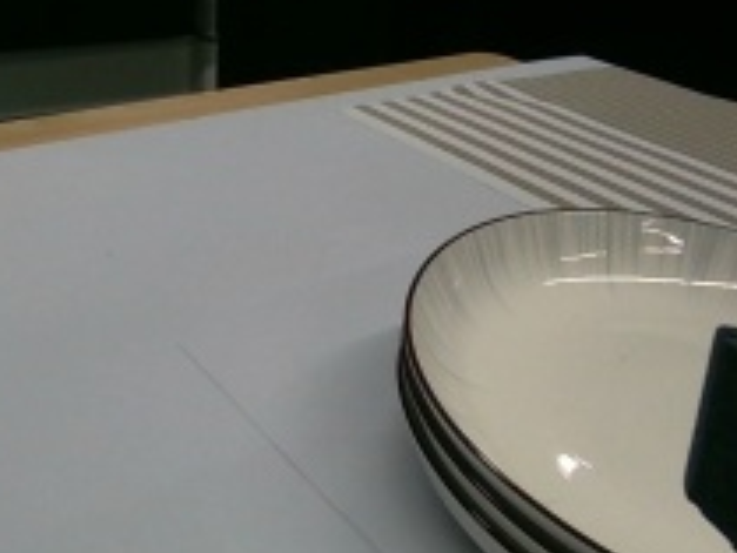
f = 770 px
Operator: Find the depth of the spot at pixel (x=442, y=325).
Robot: Close to 0.253 meters.
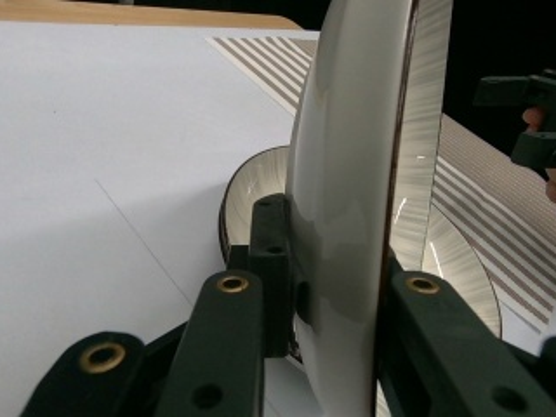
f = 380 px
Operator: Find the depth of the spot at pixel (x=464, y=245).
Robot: Close to 0.266 meters.
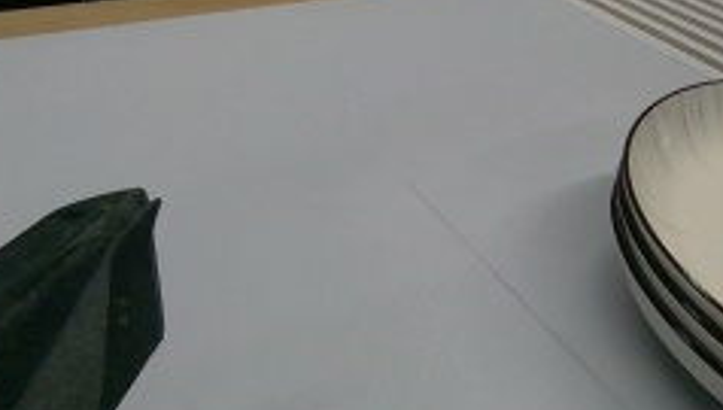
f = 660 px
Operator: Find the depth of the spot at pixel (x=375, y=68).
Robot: Close to 0.367 meters.
